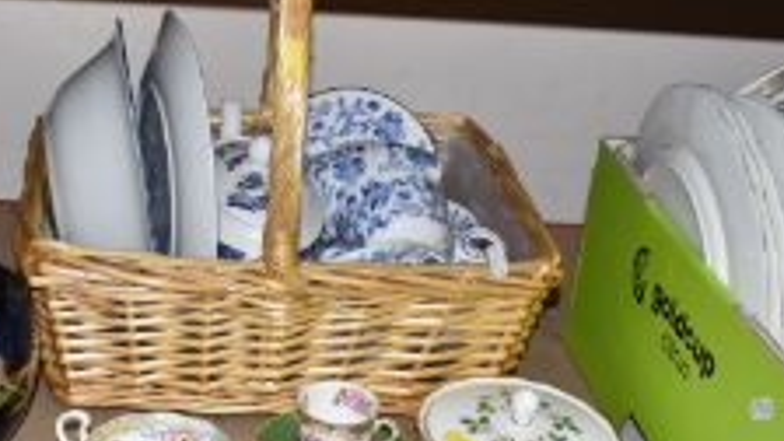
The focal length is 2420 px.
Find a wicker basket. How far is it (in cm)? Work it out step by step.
Position in the image: (278, 288)
Endpoints: (40, 316), (558, 253)
Size in the image = √((558 - 40)² + (316 - 253)²) = 522 px
Physical size ≈ 34.6 cm
Depth = focal length · physical size / size in the image = 2420 · 34.6 / 522 = 160.4 cm
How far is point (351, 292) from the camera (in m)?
1.570
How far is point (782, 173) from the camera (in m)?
1.540
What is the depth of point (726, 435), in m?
1.505
